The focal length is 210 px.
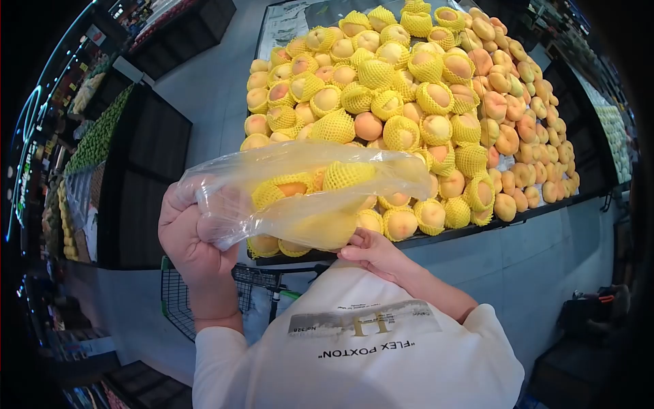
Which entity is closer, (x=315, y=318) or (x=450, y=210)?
(x=315, y=318)

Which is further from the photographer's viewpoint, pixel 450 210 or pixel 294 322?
pixel 450 210

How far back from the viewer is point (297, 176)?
0.355m

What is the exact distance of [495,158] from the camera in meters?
0.485

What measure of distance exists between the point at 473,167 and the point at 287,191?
44.9 cm

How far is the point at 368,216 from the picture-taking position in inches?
19.80

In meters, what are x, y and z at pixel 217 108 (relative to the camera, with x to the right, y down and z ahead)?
(-1.044, -0.970, 1.644)

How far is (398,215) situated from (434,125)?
236 millimetres

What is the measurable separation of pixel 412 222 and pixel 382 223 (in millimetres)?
77

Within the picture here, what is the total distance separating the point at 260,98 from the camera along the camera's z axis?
1.998ft

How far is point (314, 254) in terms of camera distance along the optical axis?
2.324 feet

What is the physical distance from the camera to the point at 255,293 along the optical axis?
1.036 m

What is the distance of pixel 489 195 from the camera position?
422mm

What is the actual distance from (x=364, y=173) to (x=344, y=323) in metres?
0.227

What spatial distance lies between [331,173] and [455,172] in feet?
1.152

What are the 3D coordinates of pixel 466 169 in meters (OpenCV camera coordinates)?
(0.360, -0.104, 0.449)

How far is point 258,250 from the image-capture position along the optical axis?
514mm

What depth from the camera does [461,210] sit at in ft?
1.519

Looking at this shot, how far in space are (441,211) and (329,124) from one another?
358mm

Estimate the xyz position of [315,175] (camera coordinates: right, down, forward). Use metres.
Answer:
(-0.020, -0.066, 0.401)
